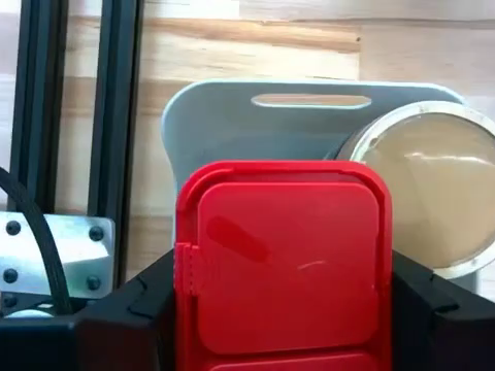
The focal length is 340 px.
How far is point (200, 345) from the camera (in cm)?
6.8
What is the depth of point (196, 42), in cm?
23.1
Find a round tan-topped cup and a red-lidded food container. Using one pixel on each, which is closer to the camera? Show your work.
Round tan-topped cup: pixel (441, 154), depth ~ 10.5 cm
Red-lidded food container: pixel (284, 221), depth ~ 6.8 cm
Depths: 6.8 < 10.5
Closer: red-lidded food container
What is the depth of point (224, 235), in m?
0.068
